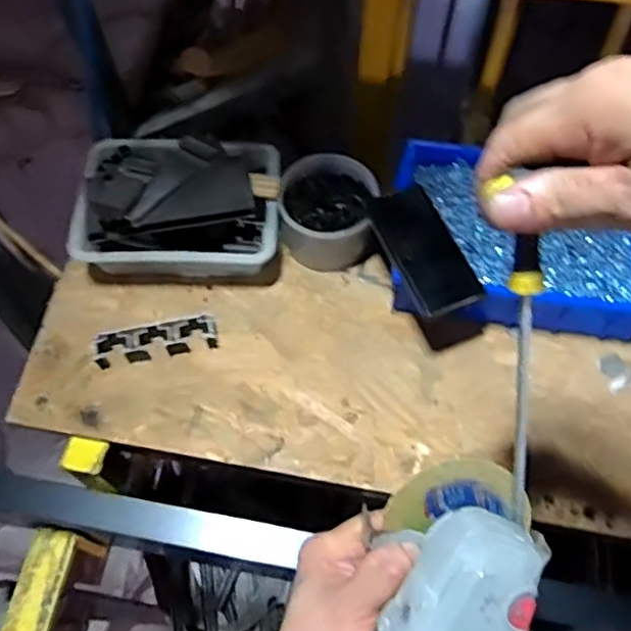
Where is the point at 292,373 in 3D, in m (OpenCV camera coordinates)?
(-0.026, 0.066, 0.744)

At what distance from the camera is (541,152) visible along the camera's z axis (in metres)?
0.28

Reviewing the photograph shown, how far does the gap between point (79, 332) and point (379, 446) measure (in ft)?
1.24

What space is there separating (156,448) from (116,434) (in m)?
0.05

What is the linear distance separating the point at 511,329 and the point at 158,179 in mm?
440

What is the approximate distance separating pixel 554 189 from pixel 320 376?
0.49 meters

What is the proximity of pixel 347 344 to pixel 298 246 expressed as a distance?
0.492 feet

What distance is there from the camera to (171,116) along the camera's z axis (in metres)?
0.81

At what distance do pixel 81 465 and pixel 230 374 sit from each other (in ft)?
0.62

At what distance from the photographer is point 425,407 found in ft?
2.40

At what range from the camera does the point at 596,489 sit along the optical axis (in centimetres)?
69.1

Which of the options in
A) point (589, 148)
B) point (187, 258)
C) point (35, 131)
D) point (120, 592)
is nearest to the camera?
point (589, 148)

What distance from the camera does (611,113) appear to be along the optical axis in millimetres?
251

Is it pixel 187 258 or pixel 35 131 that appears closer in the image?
pixel 187 258

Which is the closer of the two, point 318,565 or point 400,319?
point 318,565

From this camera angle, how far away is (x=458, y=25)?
0.87 metres

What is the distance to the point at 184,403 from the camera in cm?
73.3

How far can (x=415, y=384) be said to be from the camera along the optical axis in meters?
0.74

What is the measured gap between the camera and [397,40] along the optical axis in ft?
2.72

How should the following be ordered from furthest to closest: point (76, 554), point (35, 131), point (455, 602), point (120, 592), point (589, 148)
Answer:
point (35, 131) > point (120, 592) > point (76, 554) > point (455, 602) > point (589, 148)

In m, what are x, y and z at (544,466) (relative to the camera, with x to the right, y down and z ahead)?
(0.246, 0.162, 0.696)

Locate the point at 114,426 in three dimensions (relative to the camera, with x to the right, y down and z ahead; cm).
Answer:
(-22.2, 12.3, 71.8)

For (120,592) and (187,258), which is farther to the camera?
(120,592)
